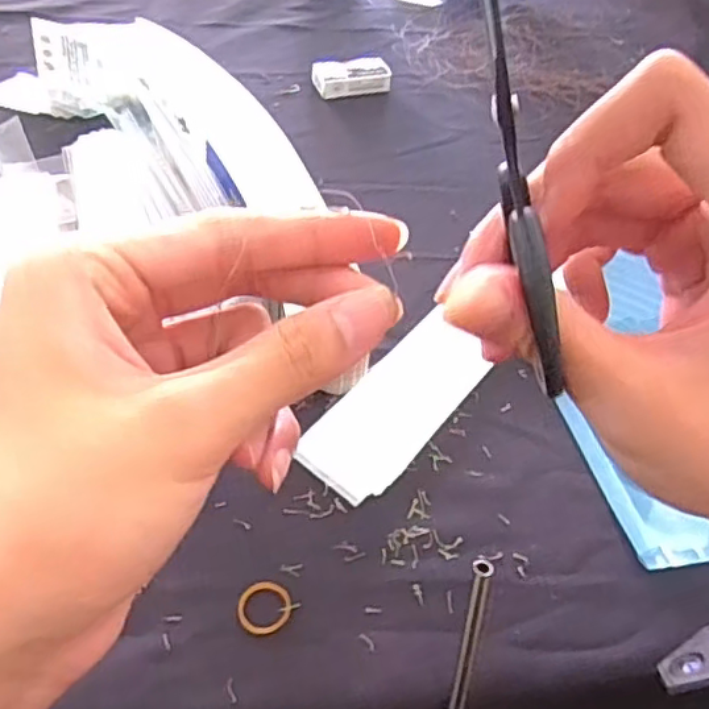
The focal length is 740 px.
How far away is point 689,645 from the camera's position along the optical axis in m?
0.244

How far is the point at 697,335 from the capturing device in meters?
0.192

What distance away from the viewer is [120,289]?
194 mm

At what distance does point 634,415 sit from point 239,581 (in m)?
0.180

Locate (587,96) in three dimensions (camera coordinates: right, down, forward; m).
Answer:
(0.195, -0.216, 0.631)

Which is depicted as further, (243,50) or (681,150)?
(243,50)

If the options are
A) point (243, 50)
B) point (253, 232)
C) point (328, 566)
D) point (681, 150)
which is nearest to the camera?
point (681, 150)

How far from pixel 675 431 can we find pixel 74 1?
0.712 metres

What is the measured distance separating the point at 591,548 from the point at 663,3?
684 millimetres

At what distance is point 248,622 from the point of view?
29.0 cm

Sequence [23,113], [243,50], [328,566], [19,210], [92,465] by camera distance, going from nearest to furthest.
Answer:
[92,465] < [328,566] < [19,210] < [23,113] < [243,50]

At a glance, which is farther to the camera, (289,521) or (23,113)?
(23,113)

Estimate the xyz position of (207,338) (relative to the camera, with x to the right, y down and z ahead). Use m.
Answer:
(-0.045, -0.005, 0.230)

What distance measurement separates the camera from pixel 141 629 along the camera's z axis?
284 mm

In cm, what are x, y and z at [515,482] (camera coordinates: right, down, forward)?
(7.5, 6.0, 34.6)

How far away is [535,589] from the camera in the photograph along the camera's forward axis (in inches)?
12.13

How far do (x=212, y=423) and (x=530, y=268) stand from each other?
84mm

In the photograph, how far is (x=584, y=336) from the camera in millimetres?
186

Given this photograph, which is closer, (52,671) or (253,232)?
(52,671)

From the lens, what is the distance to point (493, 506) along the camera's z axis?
1.105ft

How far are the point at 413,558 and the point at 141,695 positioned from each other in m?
0.119

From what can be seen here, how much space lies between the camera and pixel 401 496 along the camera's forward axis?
1.102 feet
